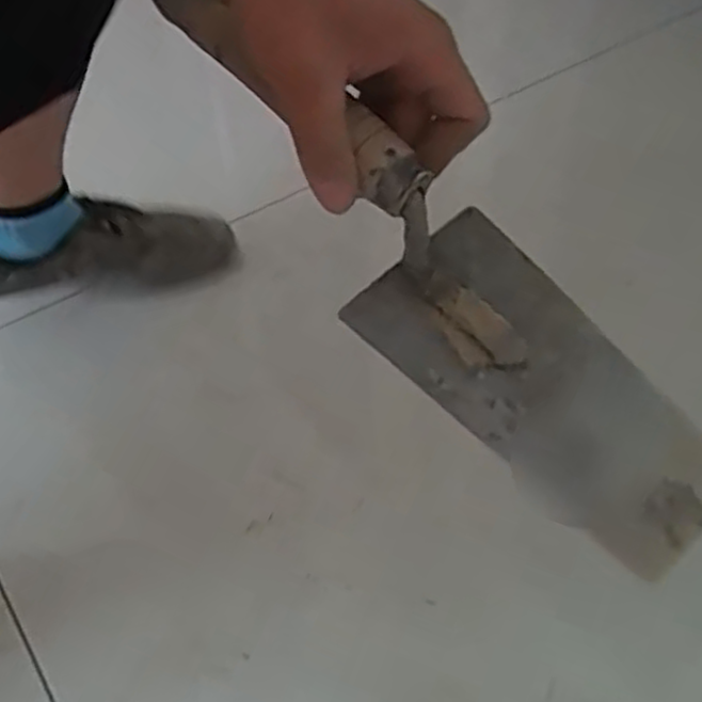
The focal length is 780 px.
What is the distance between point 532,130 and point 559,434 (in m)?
0.758

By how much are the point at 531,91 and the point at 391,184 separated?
733 millimetres

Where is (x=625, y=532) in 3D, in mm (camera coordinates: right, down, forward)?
(111, 73, 313)

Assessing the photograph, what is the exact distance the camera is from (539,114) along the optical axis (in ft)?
3.268

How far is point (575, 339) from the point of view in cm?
33.9

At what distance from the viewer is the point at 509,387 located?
0.338m

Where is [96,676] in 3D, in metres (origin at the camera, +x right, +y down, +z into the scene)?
(-0.167, 0.215, 0.527)

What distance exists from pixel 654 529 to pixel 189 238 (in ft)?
1.827

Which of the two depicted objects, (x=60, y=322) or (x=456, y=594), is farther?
(x=60, y=322)

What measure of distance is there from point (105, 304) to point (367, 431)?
0.284 metres

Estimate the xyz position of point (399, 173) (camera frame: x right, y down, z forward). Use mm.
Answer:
(19, -70, 305)

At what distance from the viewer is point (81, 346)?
0.729 m

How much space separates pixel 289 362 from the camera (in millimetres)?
708

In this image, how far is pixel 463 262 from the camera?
36.6 cm

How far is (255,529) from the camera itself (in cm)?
59.6

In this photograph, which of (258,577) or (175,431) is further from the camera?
(175,431)

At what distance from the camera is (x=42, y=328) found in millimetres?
734

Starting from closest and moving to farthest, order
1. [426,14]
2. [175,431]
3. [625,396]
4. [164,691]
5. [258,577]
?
[426,14]
[625,396]
[164,691]
[258,577]
[175,431]

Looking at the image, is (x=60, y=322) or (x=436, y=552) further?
(x=60, y=322)

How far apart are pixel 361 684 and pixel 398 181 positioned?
363mm

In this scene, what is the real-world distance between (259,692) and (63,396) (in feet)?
1.108

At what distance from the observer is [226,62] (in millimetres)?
330

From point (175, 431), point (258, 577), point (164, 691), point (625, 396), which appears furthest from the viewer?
point (175, 431)
